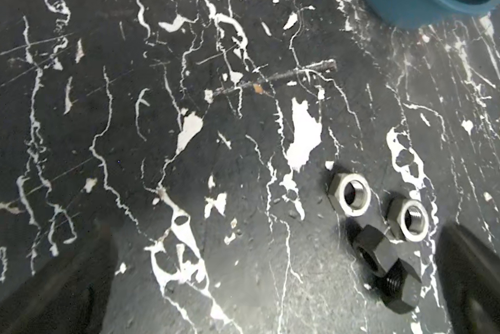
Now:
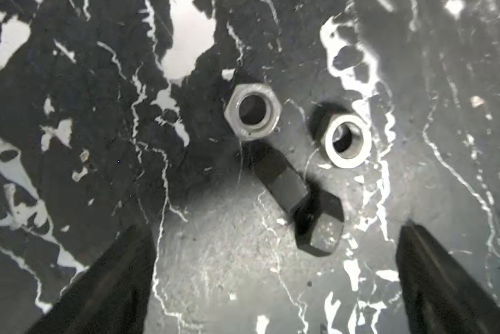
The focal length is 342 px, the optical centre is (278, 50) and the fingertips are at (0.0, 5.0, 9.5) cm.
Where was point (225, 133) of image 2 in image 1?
[328, 211]
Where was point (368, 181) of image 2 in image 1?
[423, 255]
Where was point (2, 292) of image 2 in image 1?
out of view
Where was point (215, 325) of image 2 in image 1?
out of view
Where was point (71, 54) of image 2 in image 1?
[228, 143]
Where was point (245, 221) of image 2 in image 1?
[342, 284]
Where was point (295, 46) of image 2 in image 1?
[371, 147]
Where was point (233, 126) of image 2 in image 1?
[343, 206]
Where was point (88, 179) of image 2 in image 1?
[235, 243]
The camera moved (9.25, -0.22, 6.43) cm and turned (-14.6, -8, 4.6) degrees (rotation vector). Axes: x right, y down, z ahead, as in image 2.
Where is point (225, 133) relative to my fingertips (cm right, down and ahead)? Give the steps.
Match in image 1: (328, 211)
Lens distortion: small
With the camera's turn undone = (328, 211) rotated by (14.6, 8, -4.6) degrees = (381, 111)
Shift in x = 381 − 225 = 156 px
Pixels from centre = 381 − 278 = 103 px
Depth = (focal length × move right − pixels from centre × move ahead) / shift = (342 × 9.25 − 103 × 6.43) / 156 = (3163.5 − 662.29) / 156 = 2501.21 / 156 = 16.0 cm
Right of the camera ≈ -2.5 cm
Down from the camera ≈ 3.7 cm
From the fingertips = (right, down, depth) − fingertips = (-2.5, 3.7, 16.0) − (0.0, 5.0, 9.5) = (-2.5, -1.3, 6.5) cm
Is that point where the fingertips would close? no
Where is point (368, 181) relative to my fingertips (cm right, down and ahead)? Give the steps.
Match in image 1: (423, 255)
Lens distortion: small
With the camera's turn undone = (423, 255) rotated by (14.6, 8, -4.6) degrees = (476, 147)
Shift in x = 476 − 368 = 108 px
Pixels from centre = 476 − 278 = 198 px
Depth = (focal length × move right − pixels from centre × move ahead) / shift = (342 × 9.25 − 198 × 6.43) / 108 = (3163.5 − 1273.14) / 108 = 1890.36 / 108 = 17.5 cm
Right of the camera ≈ 4.6 cm
Down from the camera ≈ 6.3 cm
From the fingertips = (right, down, depth) − fingertips = (4.6, 6.3, 17.5) − (0.0, 5.0, 9.5) = (4.6, 1.3, 8.0) cm
Is that point where the fingertips would close? no
